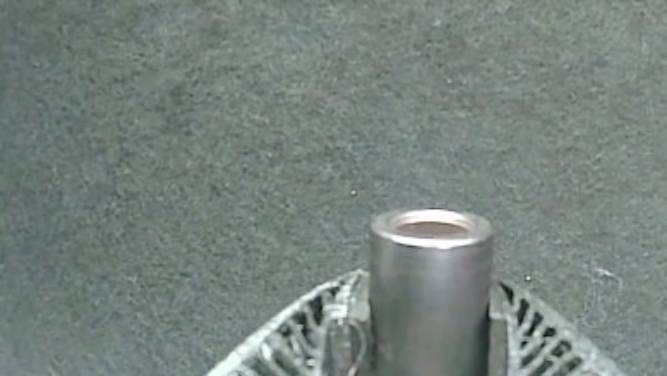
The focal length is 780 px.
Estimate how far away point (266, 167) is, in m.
0.236
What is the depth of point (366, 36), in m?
0.242
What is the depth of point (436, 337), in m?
0.115
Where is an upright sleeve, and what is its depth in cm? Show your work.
Location: (432, 363)
Edges: (373, 337), (489, 338)
Span in pixels = sqrt((489 - 373)^2 + (338 - 337)^2) = 116 px
Physical span ≈ 1.8 cm
Depth = focal length * physical span / span in pixels = 780 * 1.8 / 116 = 12.1 cm
